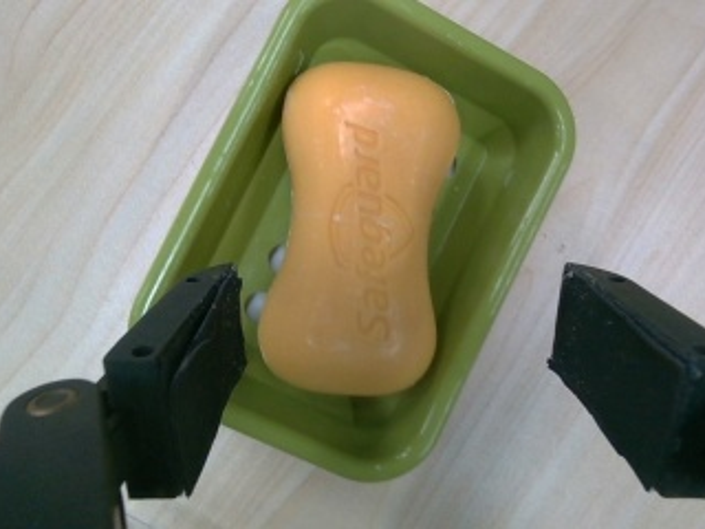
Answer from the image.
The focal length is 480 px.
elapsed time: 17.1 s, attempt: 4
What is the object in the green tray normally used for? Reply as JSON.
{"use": "washing hands and body"}

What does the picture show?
An orange bar of soap lies in a green dish on a light wood-grain surface, with black gripper fingers on either side.

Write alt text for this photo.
Orange soap bar in a green dish between two black gripper fingers.

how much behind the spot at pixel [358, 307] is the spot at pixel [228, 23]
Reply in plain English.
Around 35 mm deeper.

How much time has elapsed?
17.1 seconds have elapsed.

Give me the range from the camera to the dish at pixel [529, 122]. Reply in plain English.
Somewhere near 145 mm.

